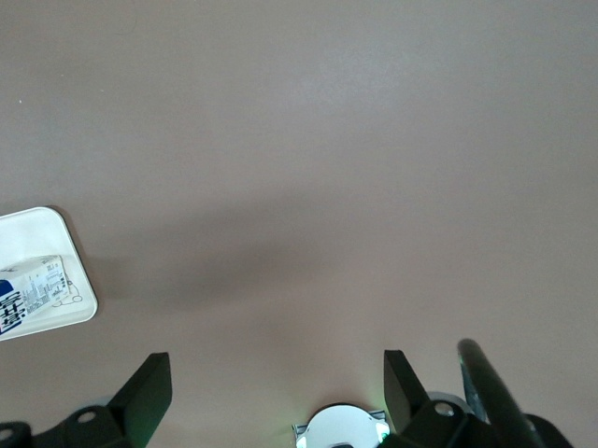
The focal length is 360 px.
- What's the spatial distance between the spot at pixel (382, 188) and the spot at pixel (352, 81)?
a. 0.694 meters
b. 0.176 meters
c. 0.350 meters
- b.
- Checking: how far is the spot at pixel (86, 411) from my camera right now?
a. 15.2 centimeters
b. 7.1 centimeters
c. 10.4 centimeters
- c.
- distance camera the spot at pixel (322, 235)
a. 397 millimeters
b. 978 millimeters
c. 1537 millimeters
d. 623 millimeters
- d.
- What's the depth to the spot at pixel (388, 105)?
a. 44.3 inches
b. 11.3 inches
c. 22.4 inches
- c.
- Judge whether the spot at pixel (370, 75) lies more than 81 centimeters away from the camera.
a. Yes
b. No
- b.
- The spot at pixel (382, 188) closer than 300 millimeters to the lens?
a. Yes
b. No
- b.
